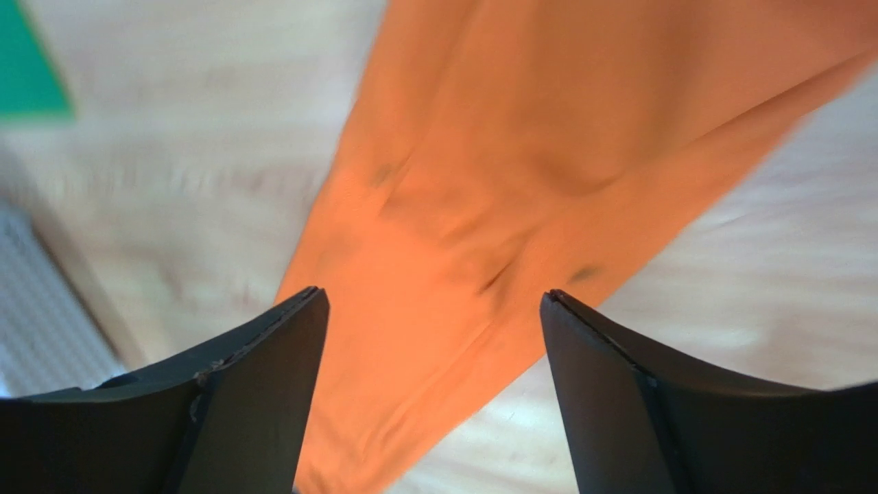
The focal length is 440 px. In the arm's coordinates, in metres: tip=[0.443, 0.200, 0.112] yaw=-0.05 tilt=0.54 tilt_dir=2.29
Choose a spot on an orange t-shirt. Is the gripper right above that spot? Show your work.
Orange t-shirt: pixel (515, 154)
Spot straight below the gripper: (503, 197)
Gap right in the image ≈ 0.004 m
Gap up in the image ≈ 0.023 m
Image right, in the arm's axes = (cos(yaw), sin(yaw)) = (cos(-0.05), sin(-0.05)) = (0.999, -0.050)
Image up, in the arm's axes = (-sin(yaw), cos(yaw)) = (0.050, 0.999)
Move = gap right · image right + gap up · image up = 0.004 · (0.999, -0.050) + 0.023 · (0.050, 0.999) = (0.005, 0.023) m
Goal = tip + move = (0.443, 0.200) + (0.005, 0.023) = (0.448, 0.223) m
Length of the move = √(0.005² + 0.023²) = 0.024 m
Lined up (within 0.02 m)? 0.024 ≥ 0.02, so no
